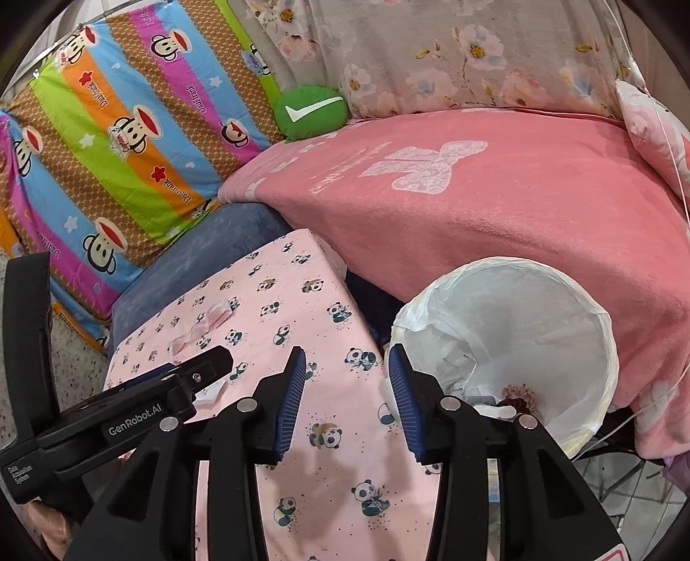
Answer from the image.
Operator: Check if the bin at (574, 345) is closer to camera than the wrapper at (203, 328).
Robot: Yes.
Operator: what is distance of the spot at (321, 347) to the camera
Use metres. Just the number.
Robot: 0.316
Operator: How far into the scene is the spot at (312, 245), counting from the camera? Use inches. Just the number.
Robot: 19.6
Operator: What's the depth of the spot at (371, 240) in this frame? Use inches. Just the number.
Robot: 20.7
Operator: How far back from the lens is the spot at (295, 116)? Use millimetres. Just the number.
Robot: 1055
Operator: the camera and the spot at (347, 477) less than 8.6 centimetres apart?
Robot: No.
